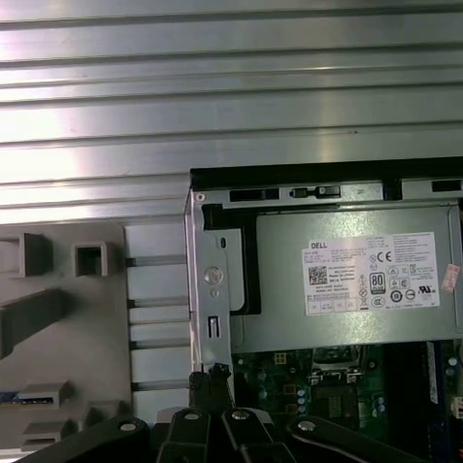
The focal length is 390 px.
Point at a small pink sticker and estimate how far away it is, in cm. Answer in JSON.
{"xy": [450, 279], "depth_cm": 21.7}
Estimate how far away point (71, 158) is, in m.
0.375
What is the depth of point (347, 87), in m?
0.382
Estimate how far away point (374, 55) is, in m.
0.383
